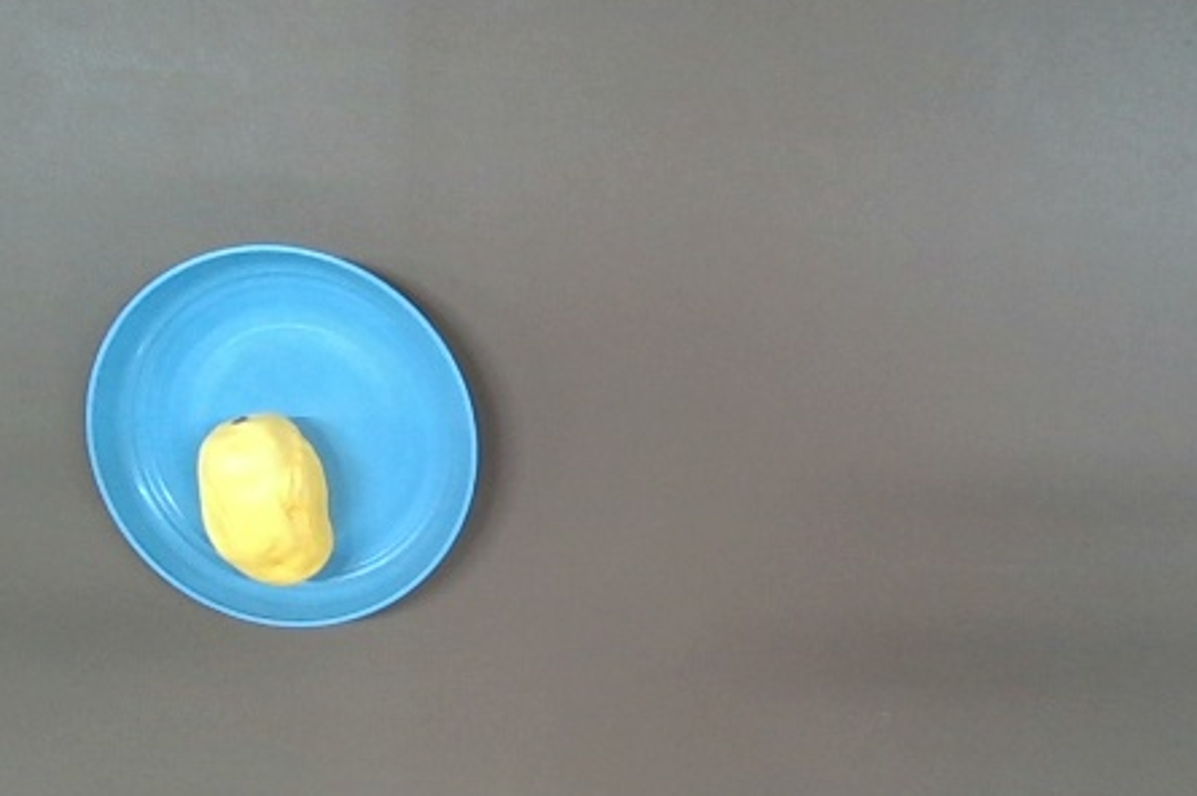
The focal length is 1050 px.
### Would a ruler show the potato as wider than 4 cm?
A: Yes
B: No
A

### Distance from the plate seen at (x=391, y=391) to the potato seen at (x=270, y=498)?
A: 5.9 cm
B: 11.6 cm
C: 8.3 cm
C

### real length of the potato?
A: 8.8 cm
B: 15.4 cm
A

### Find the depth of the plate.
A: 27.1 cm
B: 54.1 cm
B

